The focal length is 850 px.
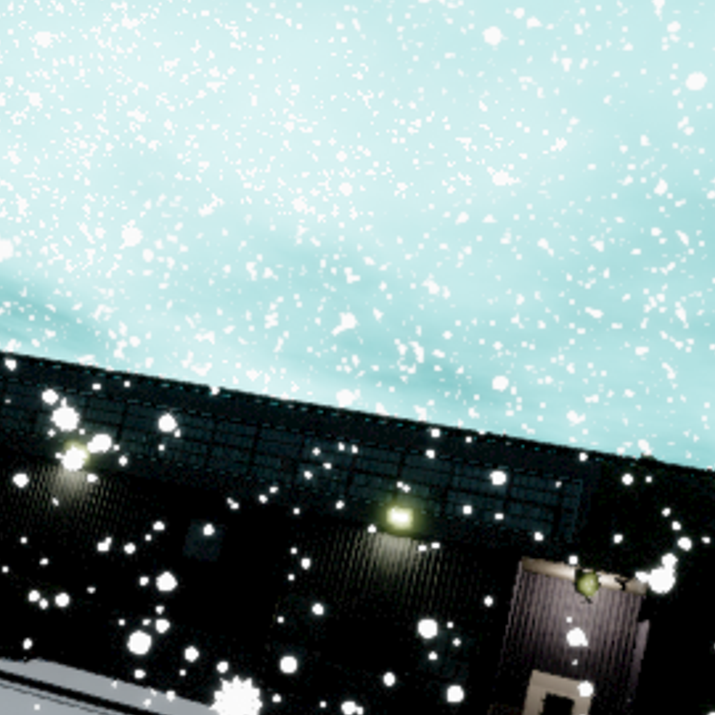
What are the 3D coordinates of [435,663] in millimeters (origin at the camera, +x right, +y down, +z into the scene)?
(1832, 7276, 18896)

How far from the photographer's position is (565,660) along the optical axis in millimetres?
20086

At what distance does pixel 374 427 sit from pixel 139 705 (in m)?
8.86

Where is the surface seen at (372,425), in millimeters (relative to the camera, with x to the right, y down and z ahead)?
(341, 1912, 21315)

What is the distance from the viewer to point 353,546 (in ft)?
66.3

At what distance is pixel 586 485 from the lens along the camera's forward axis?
1971 centimetres

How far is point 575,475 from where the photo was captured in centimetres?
1986

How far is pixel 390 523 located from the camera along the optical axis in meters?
20.3

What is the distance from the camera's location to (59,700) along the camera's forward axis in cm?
1563

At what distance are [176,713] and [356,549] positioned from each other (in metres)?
5.95

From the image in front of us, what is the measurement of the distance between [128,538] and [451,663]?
8905mm

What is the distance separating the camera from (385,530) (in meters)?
20.2

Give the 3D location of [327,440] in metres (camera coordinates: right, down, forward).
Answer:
(-0.80, 2.33, 21.54)

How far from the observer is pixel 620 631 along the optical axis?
66.0 feet

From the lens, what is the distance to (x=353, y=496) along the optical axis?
20844mm
